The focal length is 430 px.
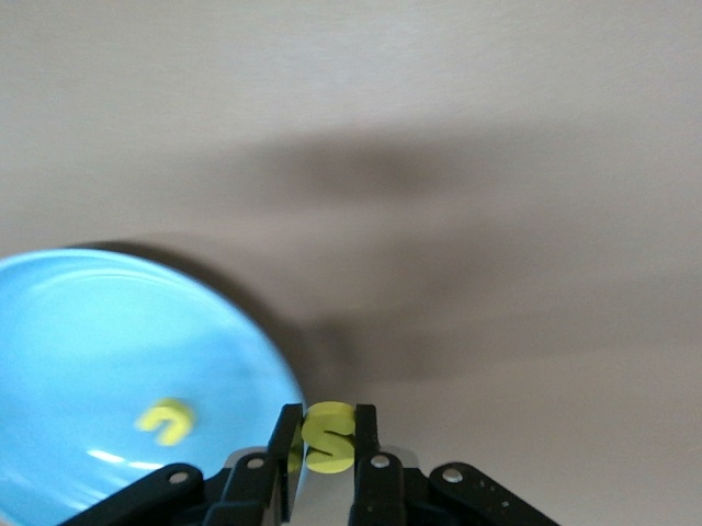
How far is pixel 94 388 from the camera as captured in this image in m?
0.23

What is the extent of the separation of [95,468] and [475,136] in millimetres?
279

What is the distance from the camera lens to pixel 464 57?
17.6cm

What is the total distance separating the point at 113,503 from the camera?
3.89 inches

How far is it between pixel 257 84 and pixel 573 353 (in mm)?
204

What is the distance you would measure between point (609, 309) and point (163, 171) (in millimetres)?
227

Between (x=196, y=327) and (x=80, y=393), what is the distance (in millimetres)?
84

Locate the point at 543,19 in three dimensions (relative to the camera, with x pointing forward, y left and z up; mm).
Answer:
(170, -76, 101)

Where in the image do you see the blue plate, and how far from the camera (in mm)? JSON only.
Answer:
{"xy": [100, 362], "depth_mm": 226}

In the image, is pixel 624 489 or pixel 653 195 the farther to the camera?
pixel 624 489

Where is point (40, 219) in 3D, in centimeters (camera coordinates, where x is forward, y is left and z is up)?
(20.4, 15.3, 2.3)

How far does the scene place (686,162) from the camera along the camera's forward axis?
0.19m

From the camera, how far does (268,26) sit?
174 mm

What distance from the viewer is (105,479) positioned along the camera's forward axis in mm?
252

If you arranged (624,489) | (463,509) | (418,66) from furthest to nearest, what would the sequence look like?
(624,489) > (418,66) > (463,509)

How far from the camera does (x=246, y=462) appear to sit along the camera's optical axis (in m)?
0.12

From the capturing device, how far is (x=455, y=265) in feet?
0.68

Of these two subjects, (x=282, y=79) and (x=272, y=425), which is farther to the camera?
(x=272, y=425)
